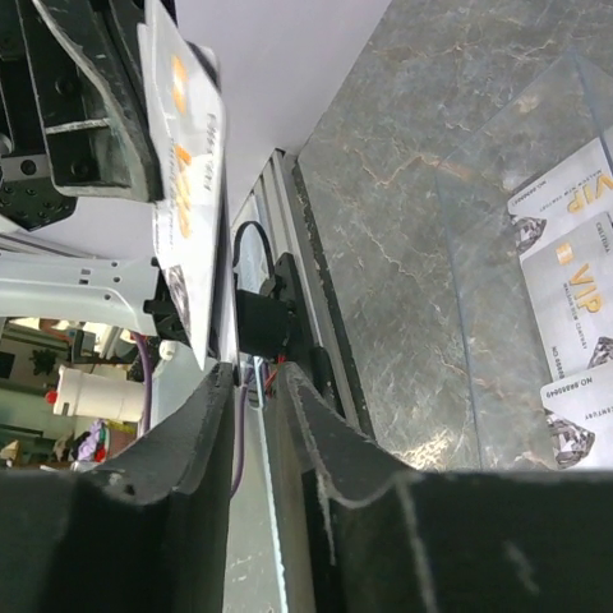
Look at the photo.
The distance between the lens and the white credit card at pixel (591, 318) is 11 inches.
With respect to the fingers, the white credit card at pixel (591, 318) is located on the right.
